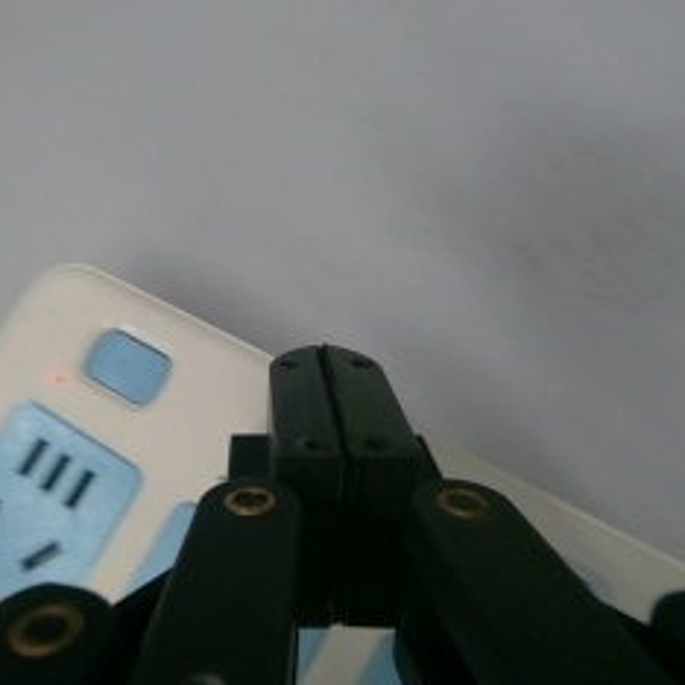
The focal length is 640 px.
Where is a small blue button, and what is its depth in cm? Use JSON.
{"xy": [127, 364], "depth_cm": 12.6}
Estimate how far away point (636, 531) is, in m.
0.12
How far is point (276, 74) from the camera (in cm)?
17.7
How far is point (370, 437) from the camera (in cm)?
7.8
